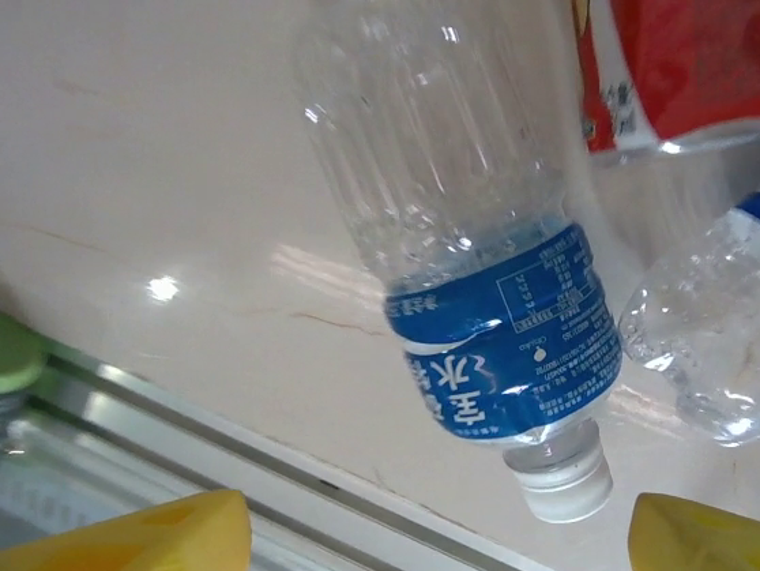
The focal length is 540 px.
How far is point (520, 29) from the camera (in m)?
0.168
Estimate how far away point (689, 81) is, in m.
0.112
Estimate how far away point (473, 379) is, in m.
0.141
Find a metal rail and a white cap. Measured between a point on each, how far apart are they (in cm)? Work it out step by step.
Metal rail: pixel (409, 545), depth ≈ 24.5 cm
White cap: pixel (564, 487), depth ≈ 16.4 cm
Offset in the image plane ≈ 7.2 cm
Depth offset = 24.5 - 16.4 = 8.1 cm
Straight-line distance = √(offset in the image plane² + depth offset²) = √(7.2² + 8.1²) = 10.8 cm
